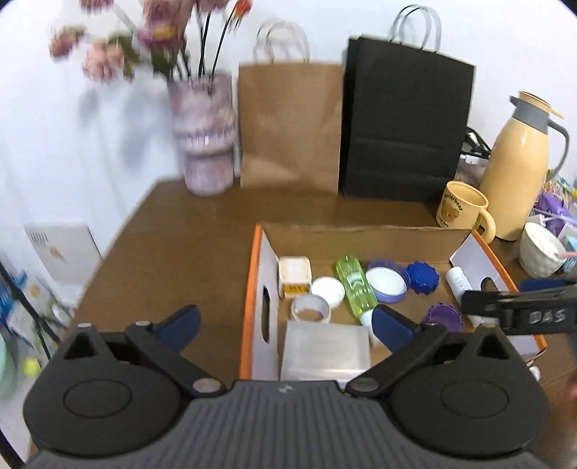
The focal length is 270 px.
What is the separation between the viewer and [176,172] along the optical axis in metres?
0.63

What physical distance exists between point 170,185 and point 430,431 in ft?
2.09

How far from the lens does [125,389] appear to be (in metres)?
0.05

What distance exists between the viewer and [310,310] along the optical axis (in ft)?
1.02

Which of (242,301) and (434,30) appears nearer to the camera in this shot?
(242,301)

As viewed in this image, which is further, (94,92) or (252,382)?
(94,92)

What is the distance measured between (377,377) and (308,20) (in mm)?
591

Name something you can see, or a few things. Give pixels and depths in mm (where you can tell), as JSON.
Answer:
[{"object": "brown paper bag", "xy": [290, 126], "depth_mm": 498}, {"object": "white tube", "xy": [457, 283], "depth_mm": 323}, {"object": "silvery flat box", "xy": [325, 352], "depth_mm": 237}, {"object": "purple ridged cap", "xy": [443, 318]}, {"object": "small cream square container", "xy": [295, 276], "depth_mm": 323}, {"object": "cardboard box", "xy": [252, 274], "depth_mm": 270}]

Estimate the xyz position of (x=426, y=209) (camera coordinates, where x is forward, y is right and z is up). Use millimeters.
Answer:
(520, 299, 66)

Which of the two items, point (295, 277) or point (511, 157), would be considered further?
point (511, 157)

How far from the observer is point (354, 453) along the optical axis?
3.7cm

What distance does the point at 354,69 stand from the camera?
15.82 inches

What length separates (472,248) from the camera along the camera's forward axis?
1.120ft

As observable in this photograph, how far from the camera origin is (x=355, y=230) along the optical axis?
0.35 meters

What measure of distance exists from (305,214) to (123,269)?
0.33 m

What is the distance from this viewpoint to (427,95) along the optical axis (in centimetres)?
40.4

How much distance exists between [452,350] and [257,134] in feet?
1.72

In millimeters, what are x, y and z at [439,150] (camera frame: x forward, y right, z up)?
(468, 314, 185)
